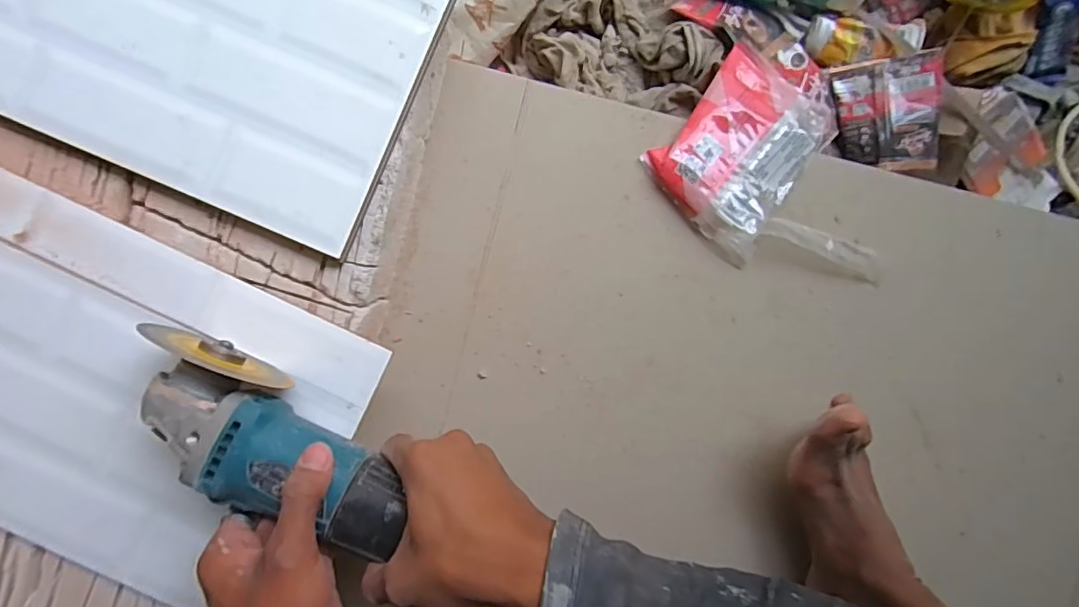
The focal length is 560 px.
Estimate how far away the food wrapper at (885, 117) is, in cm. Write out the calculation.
Opposite edges: (890, 57), (890, 170)
Physical size ≈ 10.9 cm
Apparent size = 170 - 57 = 113 px
Distance = focal length · physical size / apparent size = 560 · 10.9 / 113 = 54.0 cm
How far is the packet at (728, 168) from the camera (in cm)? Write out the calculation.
Opposite edges: (820, 80), (697, 229)
Physical size ≈ 17.4 cm
Apparent size = √((820 - 697)² + (229 - 80)²) = 193 px
Distance = focal length · physical size / apparent size = 560 · 17.4 / 193 = 50.5 cm
